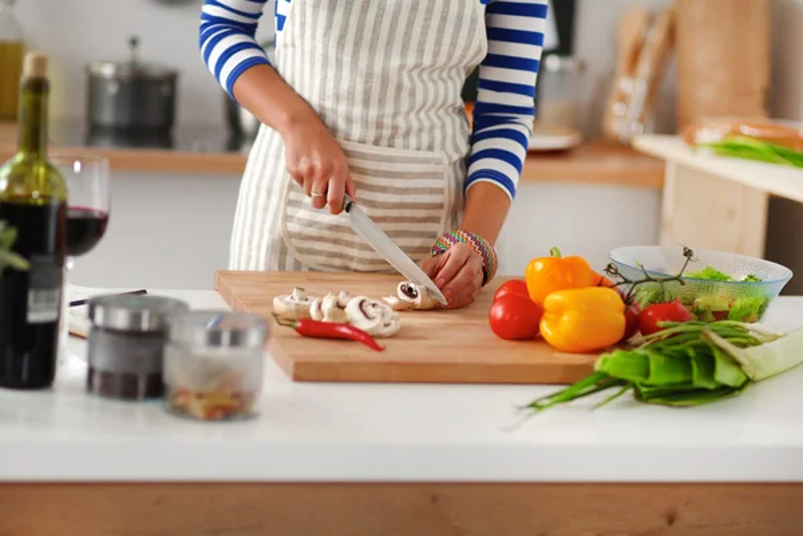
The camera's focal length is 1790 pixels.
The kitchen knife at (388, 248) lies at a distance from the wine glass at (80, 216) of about 1.6 feet.
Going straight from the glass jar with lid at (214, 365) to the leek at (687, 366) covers 1.7 feet.
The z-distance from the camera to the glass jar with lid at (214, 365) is 5.7 feet.
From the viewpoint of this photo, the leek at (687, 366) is 6.3 feet away.
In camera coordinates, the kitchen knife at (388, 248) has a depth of 7.4 feet.
